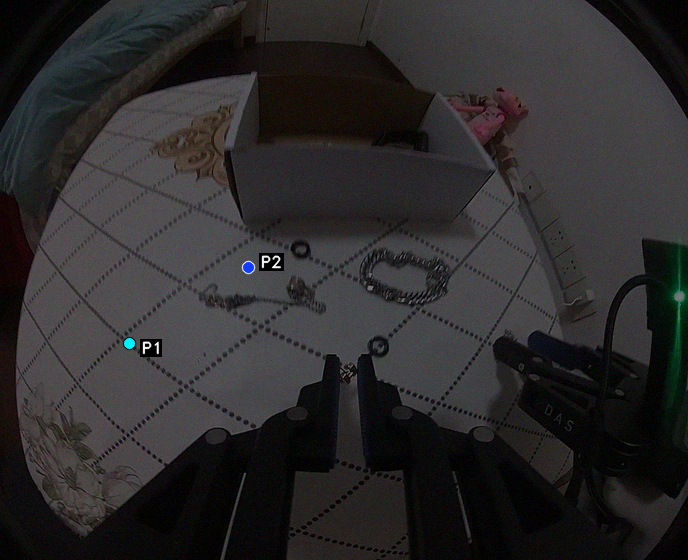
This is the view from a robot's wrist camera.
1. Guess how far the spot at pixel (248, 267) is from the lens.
I'd say 17.1 cm.
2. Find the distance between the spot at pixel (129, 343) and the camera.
Depth: 13.3 cm.
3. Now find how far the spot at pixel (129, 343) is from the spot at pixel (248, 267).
My estimate is 10.5 cm.
